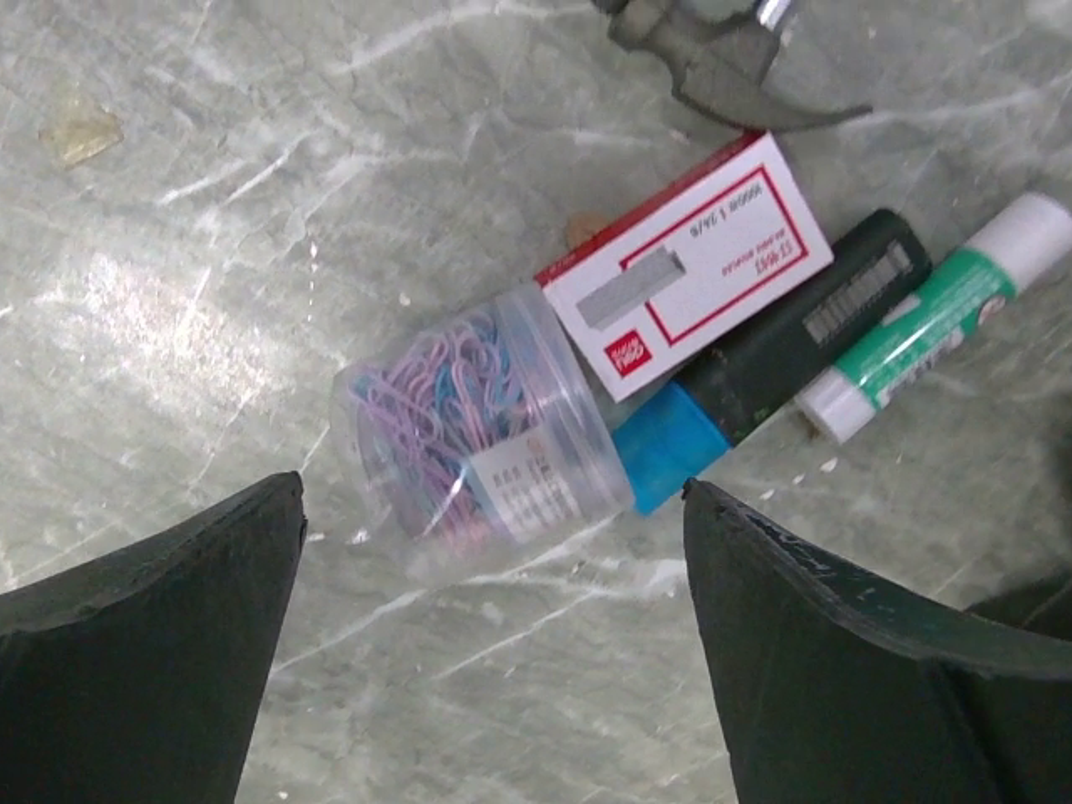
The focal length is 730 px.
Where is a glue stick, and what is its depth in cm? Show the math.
Position in the image: (1017, 247)
Edge pixels: (814, 422), (1064, 207)
Apparent size = sqrt((1064 - 814)^2 + (422 - 207)^2) = 330 px
Physical size ≈ 8.5 cm
Distance from the camera = focal length * physical size / apparent size = 730 * 8.5 / 330 = 18.8 cm
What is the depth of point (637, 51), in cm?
17.2
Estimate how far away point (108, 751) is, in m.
0.079
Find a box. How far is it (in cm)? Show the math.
Position in the image: (717, 247)
Edge pixels: (647, 201), (731, 326)
Apparent size = sqrt((731 - 647)^2 + (326 - 201)^2) = 151 px
Physical size ≈ 3.9 cm
Distance from the camera = focal length * physical size / apparent size = 730 * 3.9 / 151 = 18.9 cm
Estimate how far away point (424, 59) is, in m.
0.177
